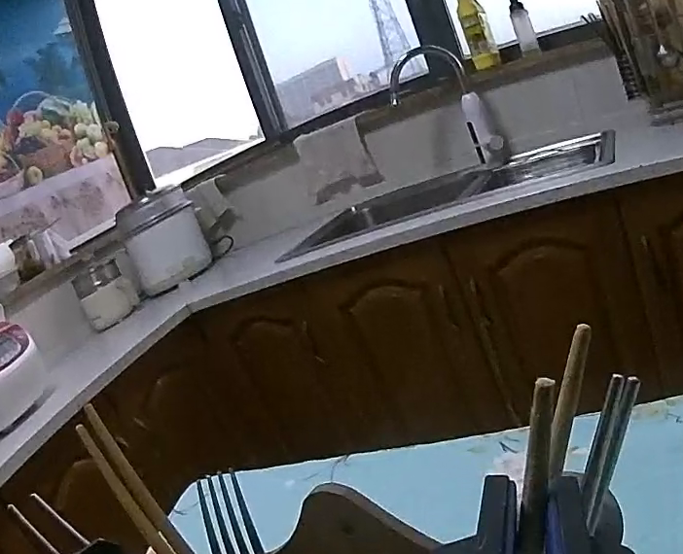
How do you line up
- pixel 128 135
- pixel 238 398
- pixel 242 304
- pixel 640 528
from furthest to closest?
1. pixel 128 135
2. pixel 238 398
3. pixel 242 304
4. pixel 640 528

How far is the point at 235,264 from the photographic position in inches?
68.57

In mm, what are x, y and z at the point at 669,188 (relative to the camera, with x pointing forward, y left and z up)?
(969, -586, 176)

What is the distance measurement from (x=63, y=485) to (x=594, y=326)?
1.146 m

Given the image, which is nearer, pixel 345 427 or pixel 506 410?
pixel 506 410

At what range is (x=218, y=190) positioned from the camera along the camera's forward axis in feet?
6.630

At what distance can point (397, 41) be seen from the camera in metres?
1.812

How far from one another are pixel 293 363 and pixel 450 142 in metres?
0.756

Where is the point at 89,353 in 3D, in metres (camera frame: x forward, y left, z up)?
(1.562, 0.714, -0.187)

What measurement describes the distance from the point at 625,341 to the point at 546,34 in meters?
0.952

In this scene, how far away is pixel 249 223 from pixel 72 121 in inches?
34.71

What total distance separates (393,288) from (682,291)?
59.8 centimetres

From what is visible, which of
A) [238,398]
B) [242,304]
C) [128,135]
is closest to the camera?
[242,304]

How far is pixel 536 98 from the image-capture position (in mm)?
1523

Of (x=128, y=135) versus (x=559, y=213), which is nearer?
(x=559, y=213)

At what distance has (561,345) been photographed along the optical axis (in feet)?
3.832

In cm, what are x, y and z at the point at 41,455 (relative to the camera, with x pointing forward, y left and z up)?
(108.0, 63.7, -32.8)

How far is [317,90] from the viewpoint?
1977mm

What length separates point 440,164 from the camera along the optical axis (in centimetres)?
170.9

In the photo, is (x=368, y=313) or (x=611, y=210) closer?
(x=611, y=210)

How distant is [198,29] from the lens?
2.081m

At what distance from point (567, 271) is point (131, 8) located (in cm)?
202.0

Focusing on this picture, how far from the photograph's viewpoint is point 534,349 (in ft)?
3.920
